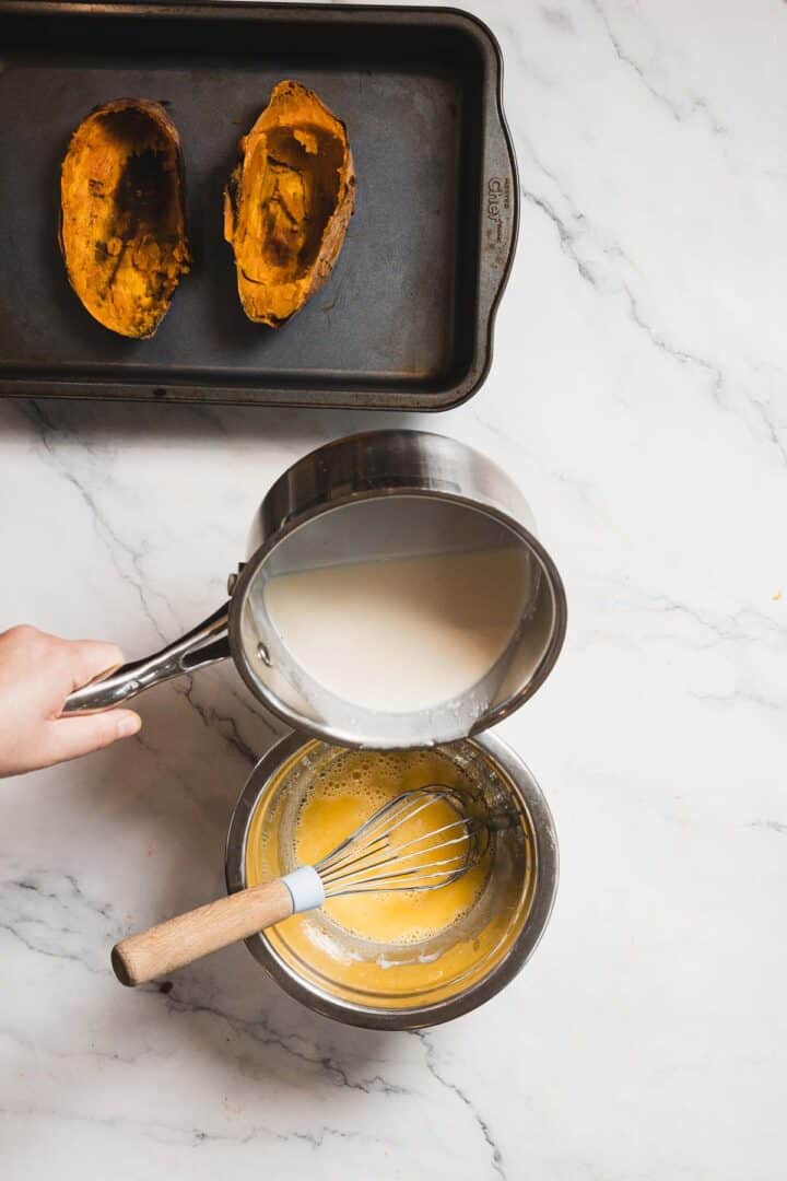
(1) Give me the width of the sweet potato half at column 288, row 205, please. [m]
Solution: 0.077 m
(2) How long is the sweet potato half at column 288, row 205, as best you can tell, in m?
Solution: 0.144 m
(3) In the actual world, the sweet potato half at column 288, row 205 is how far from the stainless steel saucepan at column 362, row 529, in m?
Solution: 0.228 m
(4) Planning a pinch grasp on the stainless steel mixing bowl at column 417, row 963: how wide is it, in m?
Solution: 0.187 m
